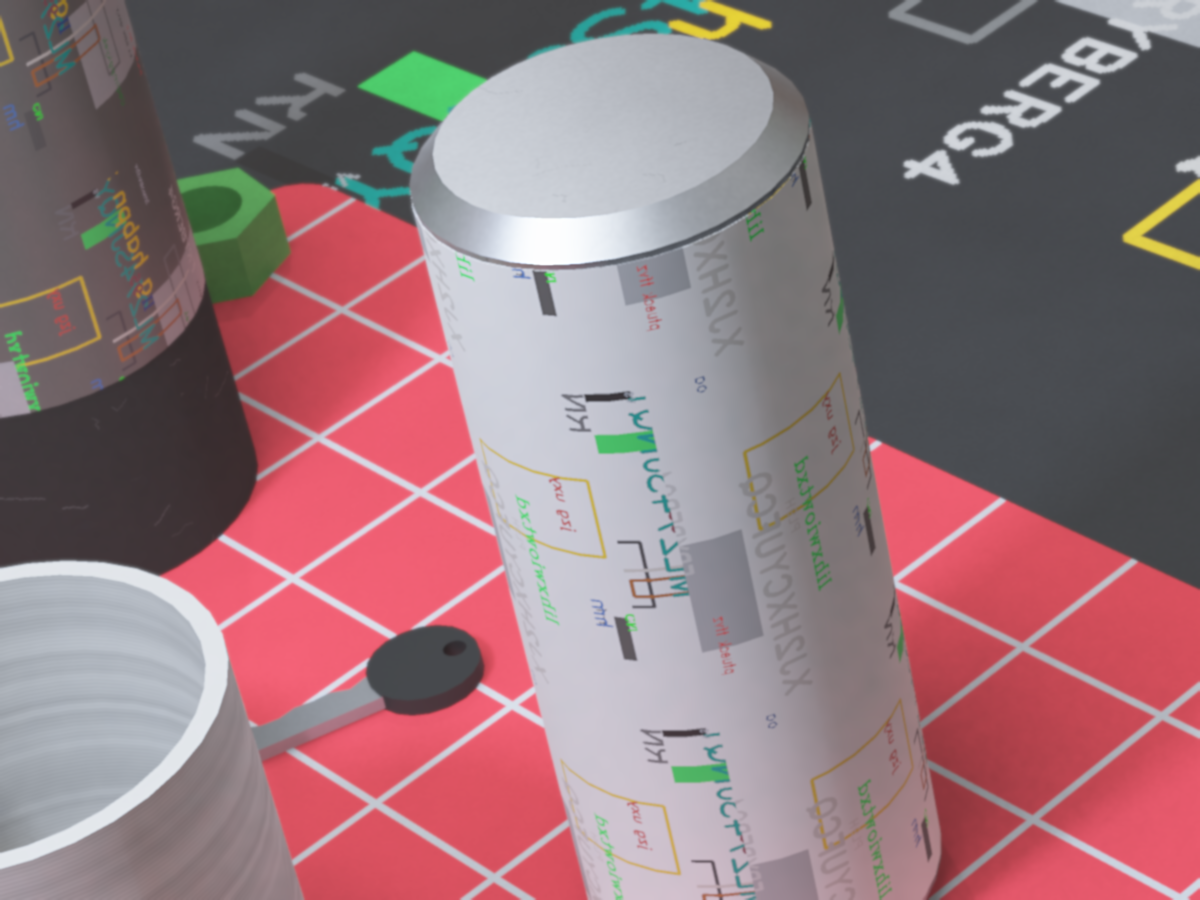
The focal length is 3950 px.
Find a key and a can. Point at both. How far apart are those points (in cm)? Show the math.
Key: pixel (389, 684), depth ≈ 64.1 cm
Can: pixel (680, 472), depth ≈ 51.3 cm
Difference in the image plane ≈ 5.7 cm
Depth difference = 64.1 - 51.3 = 12.8 cm
Straight-line distance = √(difference in the image plane² + depth difference²) = √(5.7² + 12.8²) = 14.0 cm
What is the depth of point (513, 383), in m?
0.511
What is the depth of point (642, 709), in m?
0.538
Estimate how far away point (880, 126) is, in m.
0.761
